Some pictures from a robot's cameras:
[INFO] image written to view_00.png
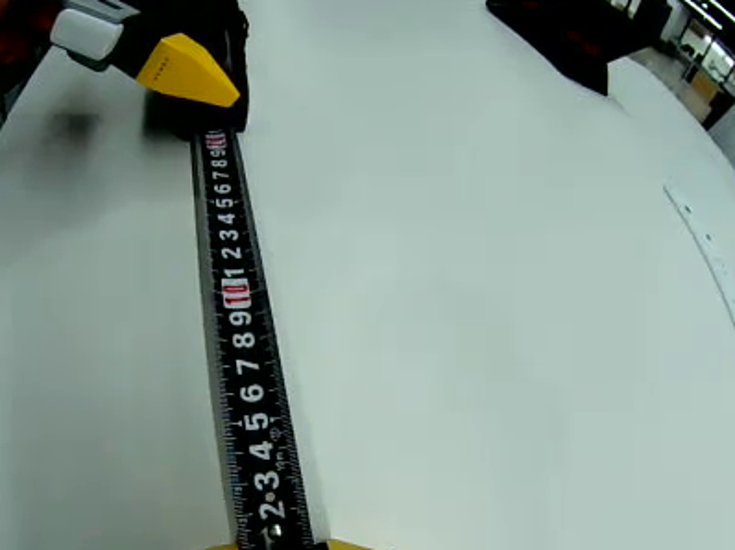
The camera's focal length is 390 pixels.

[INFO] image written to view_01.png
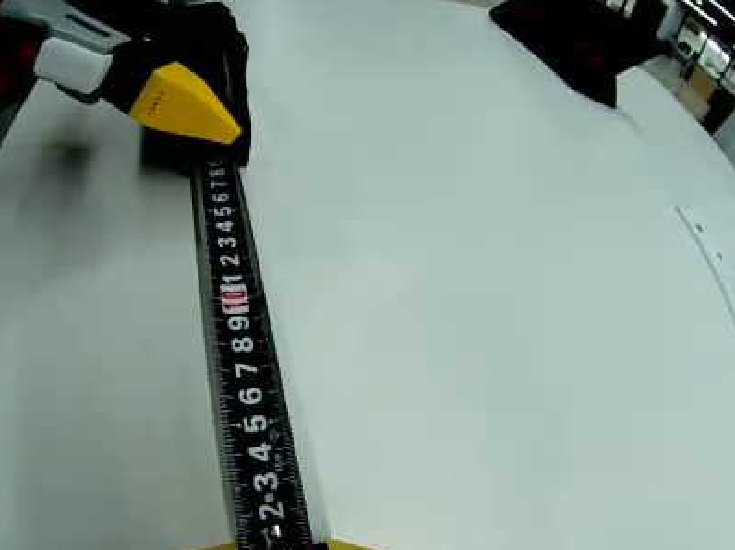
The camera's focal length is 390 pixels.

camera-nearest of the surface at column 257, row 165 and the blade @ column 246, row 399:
blade @ column 246, row 399
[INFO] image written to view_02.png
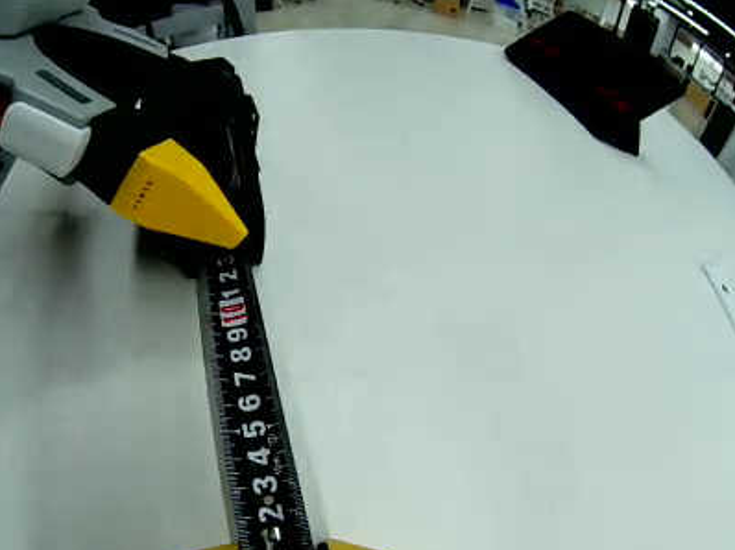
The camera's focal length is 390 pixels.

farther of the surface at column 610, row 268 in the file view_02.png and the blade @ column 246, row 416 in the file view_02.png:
surface at column 610, row 268 in the file view_02.png
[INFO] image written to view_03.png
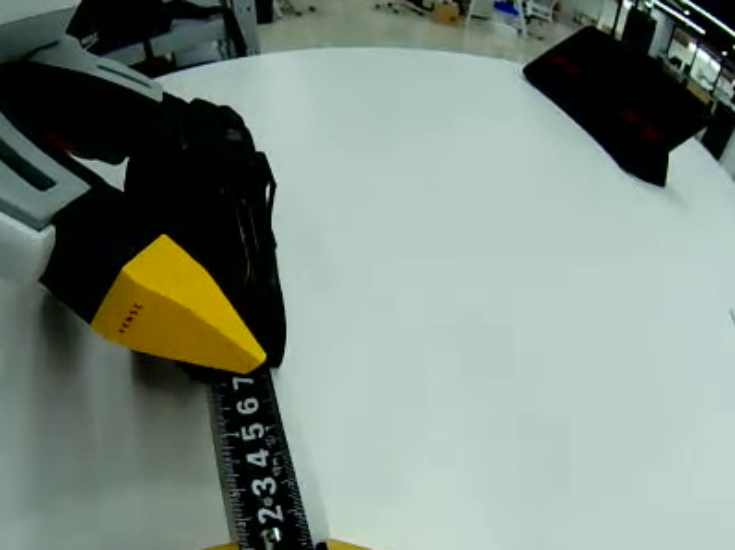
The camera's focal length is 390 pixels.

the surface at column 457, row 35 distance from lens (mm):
3014
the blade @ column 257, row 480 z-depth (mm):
100
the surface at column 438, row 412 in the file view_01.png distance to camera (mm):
143
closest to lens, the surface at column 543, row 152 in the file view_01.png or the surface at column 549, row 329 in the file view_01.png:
surface at column 549, row 329 in the file view_01.png
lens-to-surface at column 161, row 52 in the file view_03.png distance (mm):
798
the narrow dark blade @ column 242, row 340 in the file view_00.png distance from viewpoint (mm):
124
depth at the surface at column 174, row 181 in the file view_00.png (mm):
185
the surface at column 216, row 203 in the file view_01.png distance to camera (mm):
161
